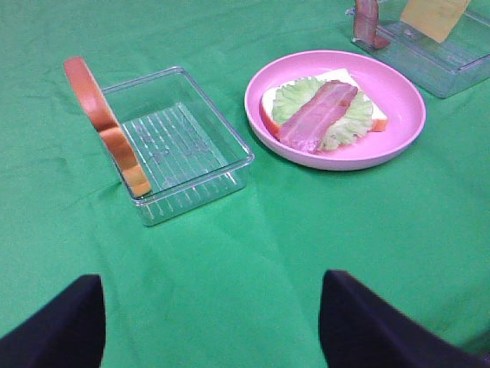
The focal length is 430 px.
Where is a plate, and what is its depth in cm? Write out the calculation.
Location: (390, 90)
Edge pixels: (246, 110), (425, 110)
Span in the image = 425 - 246 = 179 px
Real span ≈ 20.7 cm
Distance from the camera = focal length × real span / span in the image = 430 × 20.7 / 179 = 49.7 cm
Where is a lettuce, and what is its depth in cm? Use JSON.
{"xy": [355, 123], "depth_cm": 49.4}
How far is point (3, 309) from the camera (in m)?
0.392
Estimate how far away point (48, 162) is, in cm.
51.4
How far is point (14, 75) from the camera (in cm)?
63.8
